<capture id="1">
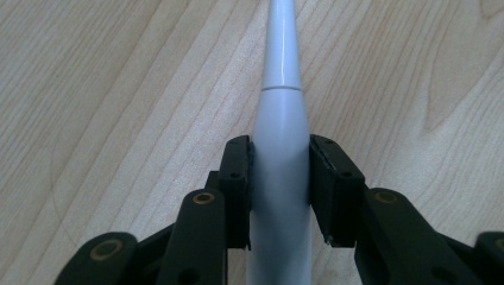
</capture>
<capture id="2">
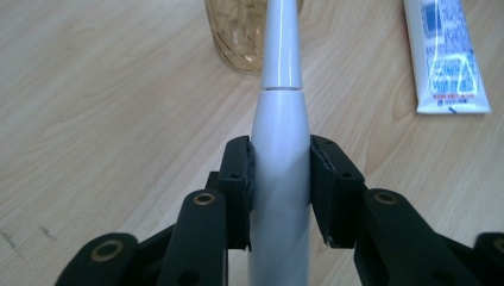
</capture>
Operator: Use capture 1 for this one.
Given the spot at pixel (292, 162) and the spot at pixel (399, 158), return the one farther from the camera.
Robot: The spot at pixel (399, 158)
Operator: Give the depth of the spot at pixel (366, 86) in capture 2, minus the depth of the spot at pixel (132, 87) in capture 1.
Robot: 0.117 meters
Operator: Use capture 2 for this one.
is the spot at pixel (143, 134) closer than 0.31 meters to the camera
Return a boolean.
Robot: True
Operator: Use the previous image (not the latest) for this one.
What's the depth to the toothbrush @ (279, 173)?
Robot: 0.089 meters
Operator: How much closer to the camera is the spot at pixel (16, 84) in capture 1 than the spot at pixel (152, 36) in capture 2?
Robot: 0.132 meters
